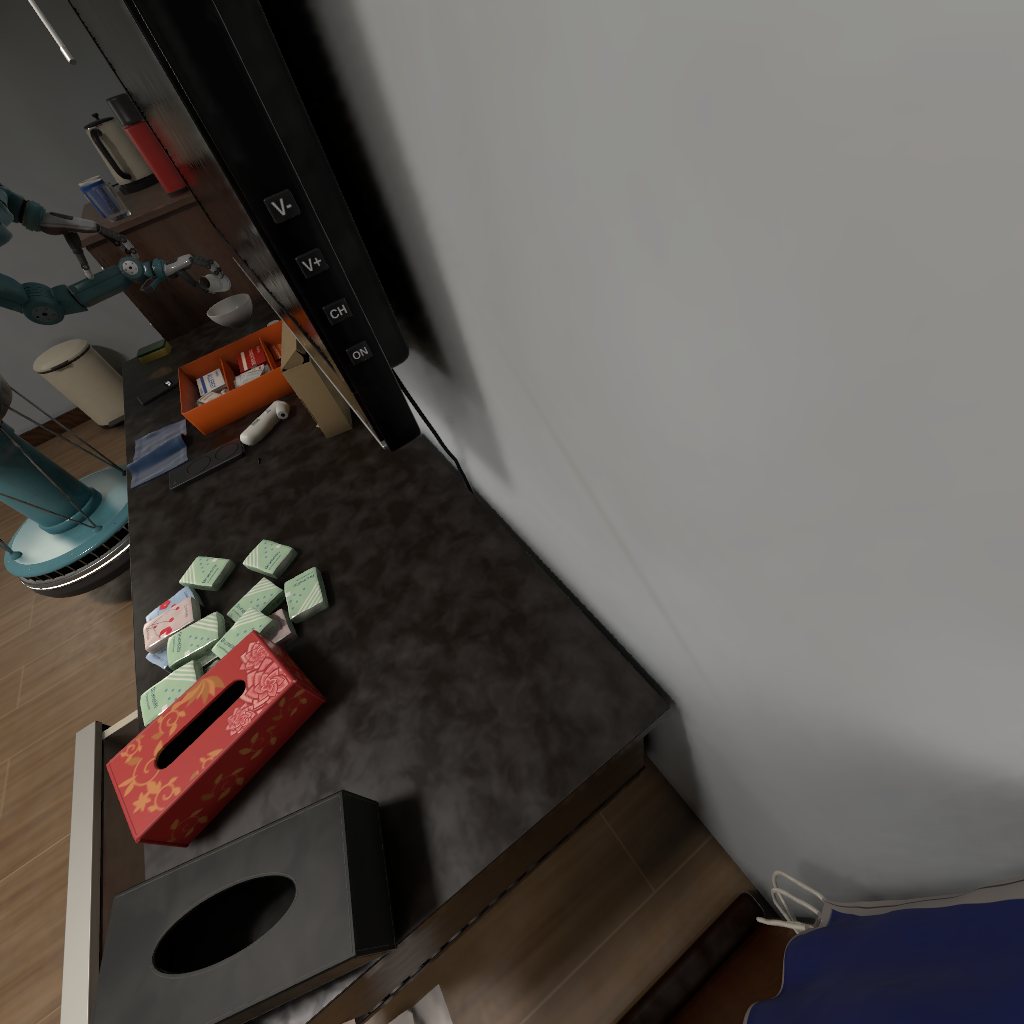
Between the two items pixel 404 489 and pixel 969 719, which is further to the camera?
pixel 404 489

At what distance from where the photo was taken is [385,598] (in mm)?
726

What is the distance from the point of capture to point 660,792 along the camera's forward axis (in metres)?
0.878

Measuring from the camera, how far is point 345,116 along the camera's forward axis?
1.289 feet

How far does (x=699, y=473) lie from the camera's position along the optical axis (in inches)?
10.31

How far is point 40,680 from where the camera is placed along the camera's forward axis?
1.401 metres

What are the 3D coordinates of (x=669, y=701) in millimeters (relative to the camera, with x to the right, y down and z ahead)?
(196, 236, 573)

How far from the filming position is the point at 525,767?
53.0 cm

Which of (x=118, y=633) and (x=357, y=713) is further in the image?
(x=118, y=633)

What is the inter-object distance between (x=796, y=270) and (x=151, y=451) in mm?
1387

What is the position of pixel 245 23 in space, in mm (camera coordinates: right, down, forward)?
(-187, -342, 323)

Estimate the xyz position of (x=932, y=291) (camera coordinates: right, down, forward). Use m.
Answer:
(0.117, -0.061, 0.128)

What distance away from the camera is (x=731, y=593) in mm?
306

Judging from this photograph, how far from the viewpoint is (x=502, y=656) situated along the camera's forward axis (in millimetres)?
622

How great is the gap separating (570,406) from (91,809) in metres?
0.870

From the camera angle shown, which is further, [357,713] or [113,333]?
[113,333]

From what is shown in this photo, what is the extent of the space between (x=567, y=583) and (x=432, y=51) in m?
0.563

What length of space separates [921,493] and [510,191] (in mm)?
248

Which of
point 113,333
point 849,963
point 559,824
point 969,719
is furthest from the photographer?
point 113,333

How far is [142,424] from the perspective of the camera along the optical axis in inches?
50.80

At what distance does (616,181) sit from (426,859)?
0.611 metres

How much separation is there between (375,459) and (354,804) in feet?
2.097

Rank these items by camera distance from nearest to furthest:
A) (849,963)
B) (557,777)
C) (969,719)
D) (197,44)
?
(969,719) → (849,963) → (197,44) → (557,777)
